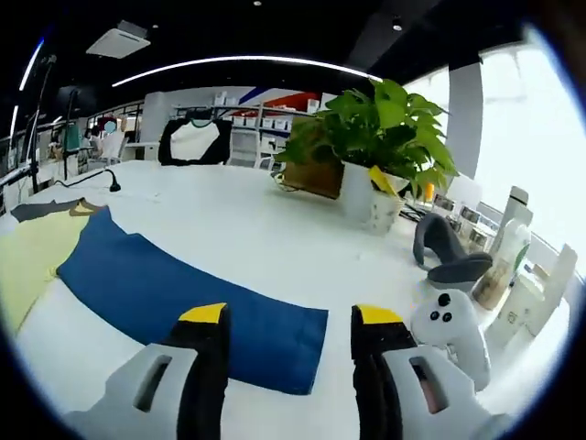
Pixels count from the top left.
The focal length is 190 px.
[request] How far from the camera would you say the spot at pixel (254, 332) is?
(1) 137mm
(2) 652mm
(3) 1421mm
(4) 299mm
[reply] (1)
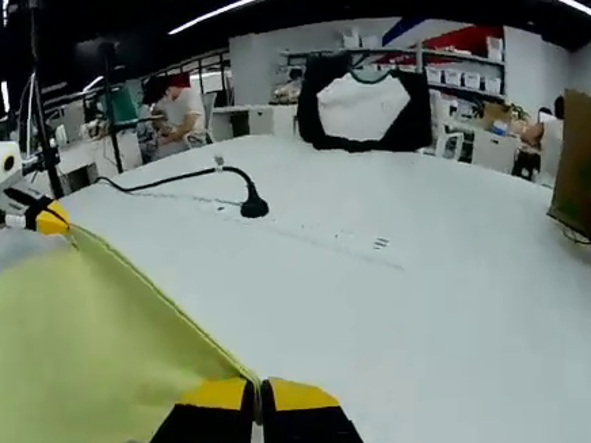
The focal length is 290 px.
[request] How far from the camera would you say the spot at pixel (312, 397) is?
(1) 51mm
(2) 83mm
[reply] (2)
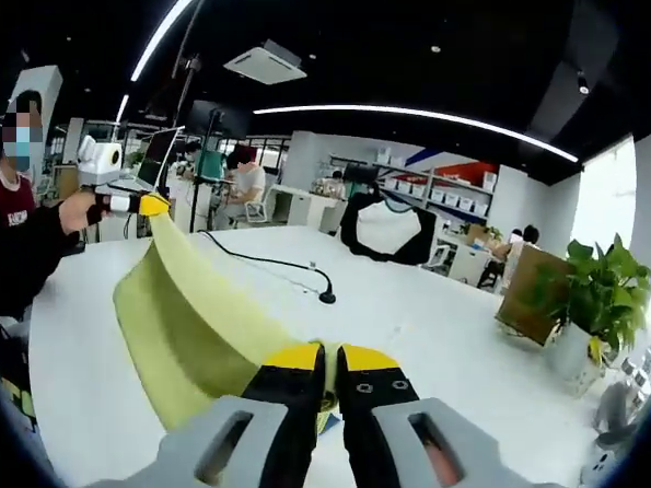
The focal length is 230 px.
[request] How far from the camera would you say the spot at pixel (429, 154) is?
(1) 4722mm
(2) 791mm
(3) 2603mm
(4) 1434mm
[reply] (1)
